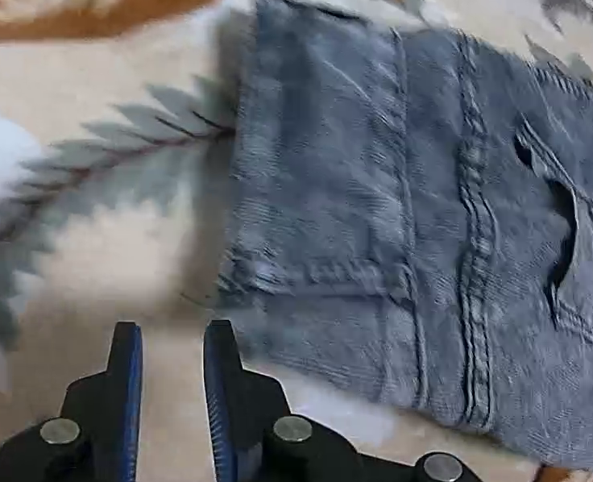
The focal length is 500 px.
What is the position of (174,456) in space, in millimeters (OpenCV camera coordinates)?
(-40, 79, 164)

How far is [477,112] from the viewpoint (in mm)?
236

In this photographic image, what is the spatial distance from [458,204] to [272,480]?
0.525ft

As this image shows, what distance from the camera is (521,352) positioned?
7.44 inches

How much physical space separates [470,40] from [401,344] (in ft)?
0.557

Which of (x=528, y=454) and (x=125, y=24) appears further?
(x=125, y=24)

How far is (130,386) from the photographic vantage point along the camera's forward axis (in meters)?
0.088

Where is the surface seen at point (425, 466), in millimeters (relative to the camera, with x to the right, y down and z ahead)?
(23, 37, 75)

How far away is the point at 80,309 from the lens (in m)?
0.165

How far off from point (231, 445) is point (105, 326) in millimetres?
104

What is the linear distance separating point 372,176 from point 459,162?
1.91 inches

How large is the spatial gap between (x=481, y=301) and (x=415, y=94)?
0.311 feet

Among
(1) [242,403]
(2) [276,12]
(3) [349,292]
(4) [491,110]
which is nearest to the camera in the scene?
(1) [242,403]

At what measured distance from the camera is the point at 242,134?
186 mm

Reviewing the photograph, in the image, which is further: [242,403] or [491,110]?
[491,110]

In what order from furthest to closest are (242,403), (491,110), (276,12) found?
(491,110) > (276,12) > (242,403)

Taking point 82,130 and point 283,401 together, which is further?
point 82,130

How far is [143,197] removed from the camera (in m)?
0.186

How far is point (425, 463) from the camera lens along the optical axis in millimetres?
76

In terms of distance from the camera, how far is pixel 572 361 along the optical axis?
0.668ft

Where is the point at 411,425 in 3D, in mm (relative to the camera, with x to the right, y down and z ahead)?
(52, 77, 198)

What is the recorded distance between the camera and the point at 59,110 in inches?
7.29

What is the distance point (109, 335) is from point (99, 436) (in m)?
0.097
